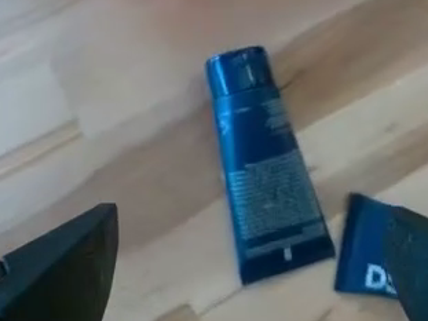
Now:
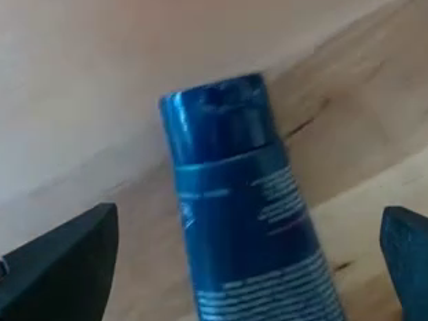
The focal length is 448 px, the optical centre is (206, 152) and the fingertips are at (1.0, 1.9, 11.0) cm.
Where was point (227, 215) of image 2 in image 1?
[246, 123]
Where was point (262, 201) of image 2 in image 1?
[267, 115]
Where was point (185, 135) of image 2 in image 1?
[221, 80]
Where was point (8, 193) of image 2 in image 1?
[105, 125]
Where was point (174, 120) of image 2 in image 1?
[214, 72]
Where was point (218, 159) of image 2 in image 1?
[240, 91]
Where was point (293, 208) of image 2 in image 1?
[284, 121]
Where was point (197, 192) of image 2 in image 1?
[229, 110]
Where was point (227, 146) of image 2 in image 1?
[246, 83]
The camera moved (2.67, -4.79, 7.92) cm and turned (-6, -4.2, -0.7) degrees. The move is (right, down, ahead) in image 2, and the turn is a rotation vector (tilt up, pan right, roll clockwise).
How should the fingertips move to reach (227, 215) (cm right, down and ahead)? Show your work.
In image 1: (246, 123)
Lens distortion: small
With the camera's turn undone = (246, 123) rotated by (6, 4.2, 0.7) degrees = (281, 76)
Parallax in y = 76 - 215 = -139 px
Pixels from centre = 76 - 152 = -76 px
Depth = (focal length * move down - pixels from centre * move ahead) / parallax = (448 * (-4.79) - (-76) * 7.92) / (-139) = (-2145.92 - (-601.92)) / (-139) = -1544 / (-139) = 11.1 cm
Right of the camera = (x - centre x) * depth / focal length = (227 - 206) * 11.1 / 448 = 0.5 cm
Down from the camera = (y - centre y) * depth / focal length = (215 - 152) * 11.1 / 448 = 1.6 cm
Offset = (right, down, depth) - fingertips = (0.5, 1.6, 11.1) - (1.0, 1.9, 11.0) = (-0.5, -0.3, 0.1) cm
Would the fingertips close on that exact spot? yes
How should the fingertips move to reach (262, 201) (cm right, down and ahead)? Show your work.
In image 1: (267, 115)
Lens distortion: small
With the camera's turn undone = (267, 115) rotated by (6, 4.2, 0.7) degrees = (303, 67)
Parallax in y = 67 - 201 = -134 px
Pixels from centre = 67 - 152 = -85 px
Depth = (focal length * move down - pixels from centre * move ahead) / parallax = (448 * (-4.79) - (-85) * 7.92) / (-134) = (-2145.92 - (-673.2)) / (-134) = -1472.72 / (-134) = 11.0 cm
Right of the camera = (x - centre x) * depth / focal length = (262 - 206) * 11.0 / 448 = 1.4 cm
Down from the camera = (y - centre y) * depth / focal length = (201 - 152) * 11.0 / 448 = 1.2 cm
Offset = (right, down, depth) - fingertips = (1.4, 1.2, 11.0) - (1.0, 1.9, 11.0) = (0.4, -0.7, 0.0) cm
Would the fingertips close on that exact spot? yes
